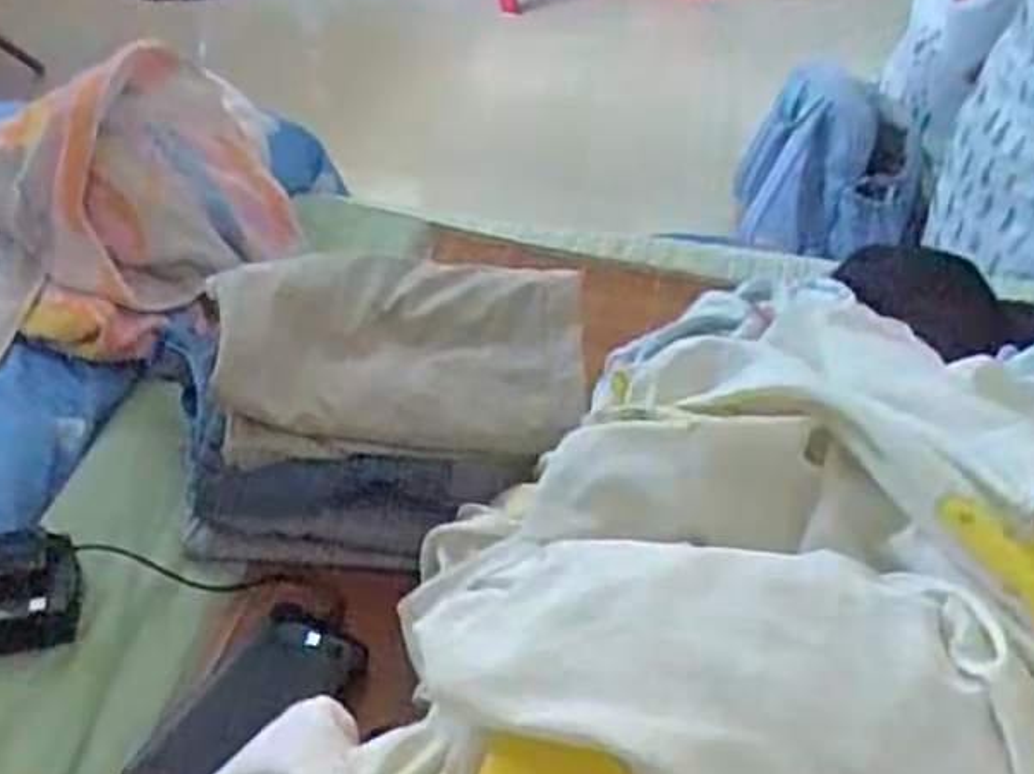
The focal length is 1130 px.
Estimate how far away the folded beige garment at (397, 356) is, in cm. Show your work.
Endpoints: (211, 368), (584, 366)
True size ≈ 25.8 cm
Apparent size = √((584 − 211)² + (368 − 366)²) = 373 px
Distance from the camera = focal length × true size ÷ apparent size = 1130 × 25.8 ÷ 373 = 78.2 cm
